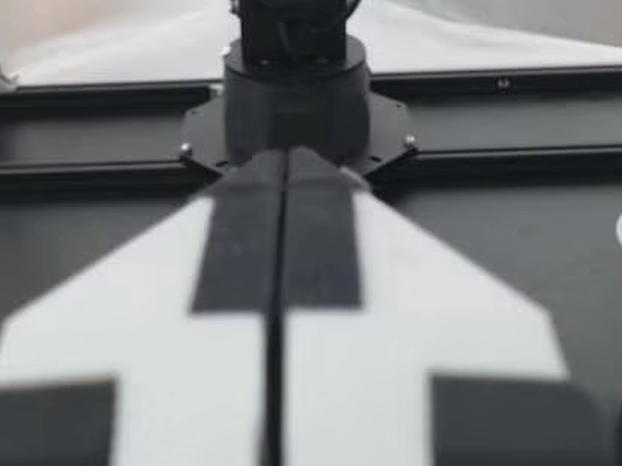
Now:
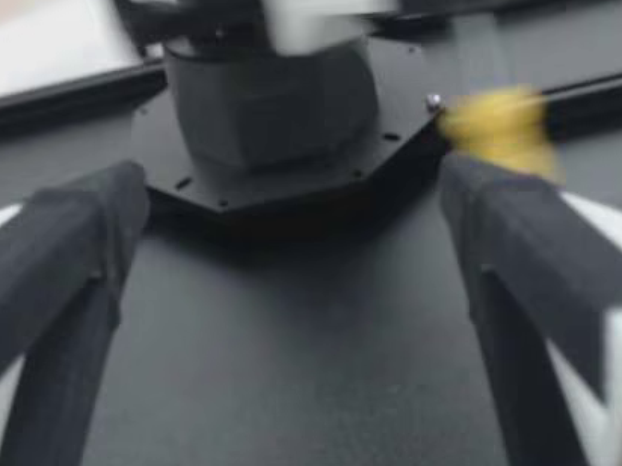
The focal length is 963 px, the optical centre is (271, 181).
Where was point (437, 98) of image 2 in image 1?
[411, 139]
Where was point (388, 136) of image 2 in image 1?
[373, 158]
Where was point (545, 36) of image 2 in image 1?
[496, 116]
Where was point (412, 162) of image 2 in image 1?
[385, 181]
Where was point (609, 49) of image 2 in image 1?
[539, 132]
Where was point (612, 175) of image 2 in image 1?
[522, 212]
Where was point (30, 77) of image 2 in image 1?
[99, 75]
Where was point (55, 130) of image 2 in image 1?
[116, 116]
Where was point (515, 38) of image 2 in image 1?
[474, 113]
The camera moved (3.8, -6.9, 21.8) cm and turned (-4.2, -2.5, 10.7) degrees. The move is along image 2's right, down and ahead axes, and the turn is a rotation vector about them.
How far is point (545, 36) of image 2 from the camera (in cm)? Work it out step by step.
In image 1: (496, 116)
Lens distortion: small
Corrected for the turn = (496, 116) rotated by (4.2, 2.5, -10.7) degrees = (520, -2)
Shift in y = -2 - 36 = -38 px
Pixels from centre = -2 - 181 = -183 px
Depth = (focal length * move down - pixels from centre * move ahead) / shift = (963 * (-6.9) - (-183) * 21.8) / (-38) = (-6644.7 - (-3989.4)) / (-38) = -2655.3 / (-38) = 69.9 cm
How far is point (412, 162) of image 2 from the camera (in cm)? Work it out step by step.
In image 1: (385, 181)
Lens distortion: small
Corrected for the turn = (385, 181) rotated by (4.2, 2.5, -10.7) degrees = (419, 85)
Shift in y = 85 - 162 = -77 px
Pixels from centre = 85 - 181 = -96 px
Depth = (focal length * move down - pixels from centre * move ahead) / shift = (963 * (-6.9) - (-96) * 21.8) / (-77) = (-6644.7 - (-2092.8)) / (-77) = -4551.9 / (-77) = 59.1 cm
